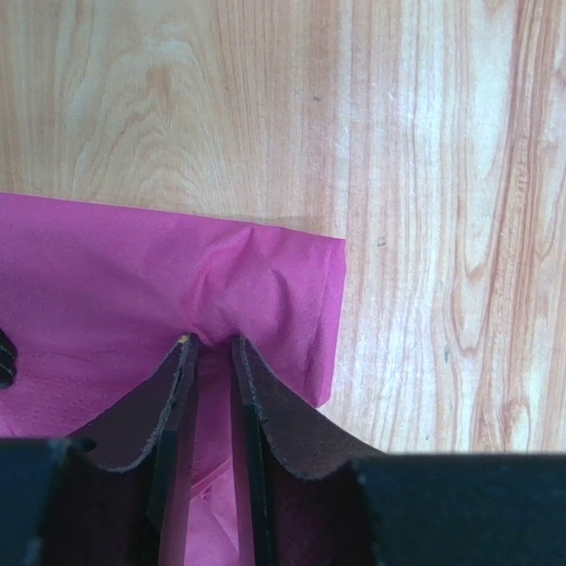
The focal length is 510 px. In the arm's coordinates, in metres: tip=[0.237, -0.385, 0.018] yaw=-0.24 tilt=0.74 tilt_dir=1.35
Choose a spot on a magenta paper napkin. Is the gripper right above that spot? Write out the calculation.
Magenta paper napkin: at (97, 277)
Spot straight below the gripper: (216, 346)
Error right in the image ≈ -0.035 m
Error up in the image ≈ 0.021 m
Image right, in the arm's axes = (cos(yaw), sin(yaw)) = (cos(-0.24), sin(-0.24)) = (0.971, -0.238)
Image up, in the arm's axes = (-sin(yaw), cos(yaw)) = (0.238, 0.971)
Move = error right · image right + error up · image up = -0.035 · (0.971, -0.238) + 0.021 · (0.238, 0.971) = (-0.029, 0.029) m
New position = tip + move = (0.237, -0.385) + (-0.029, 0.029) = (0.208, -0.356) m
Distance to move = √((-0.029)² + 0.029²) = 0.041 m
Lined up (within 0.02 m)? 0.041 ≥ 0.02, so no
